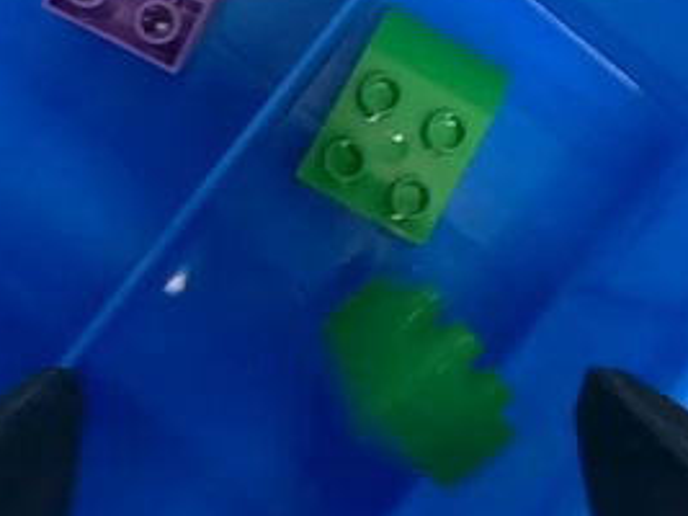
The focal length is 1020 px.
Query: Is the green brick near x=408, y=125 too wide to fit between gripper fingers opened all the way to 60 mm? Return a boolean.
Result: False
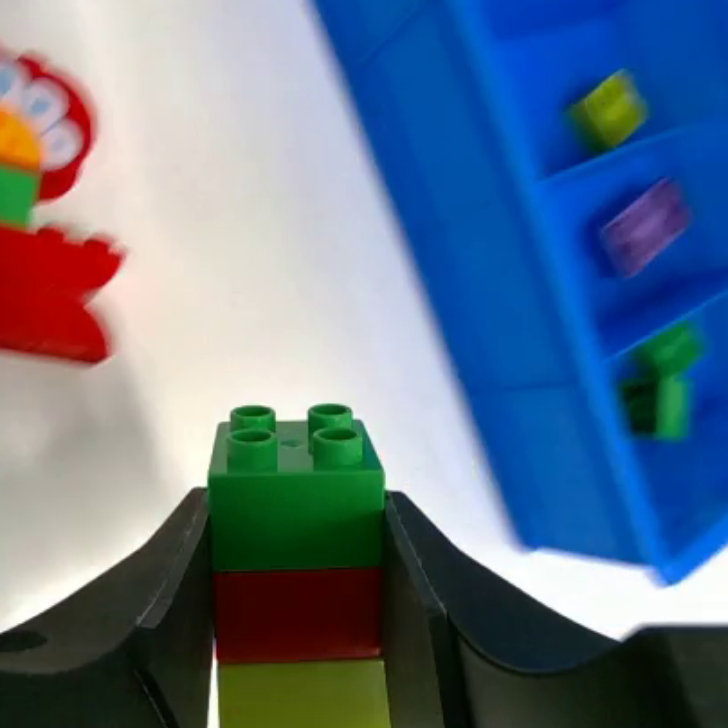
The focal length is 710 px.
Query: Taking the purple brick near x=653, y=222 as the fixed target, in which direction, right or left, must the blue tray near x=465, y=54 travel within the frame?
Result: Right.
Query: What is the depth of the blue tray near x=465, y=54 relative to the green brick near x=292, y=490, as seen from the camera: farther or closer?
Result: Farther.
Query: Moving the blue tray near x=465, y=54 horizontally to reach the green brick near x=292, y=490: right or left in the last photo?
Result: Left.
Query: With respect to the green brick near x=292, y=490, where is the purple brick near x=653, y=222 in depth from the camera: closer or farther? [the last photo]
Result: Farther.
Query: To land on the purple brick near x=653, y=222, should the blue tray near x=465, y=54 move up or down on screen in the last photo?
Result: Down.
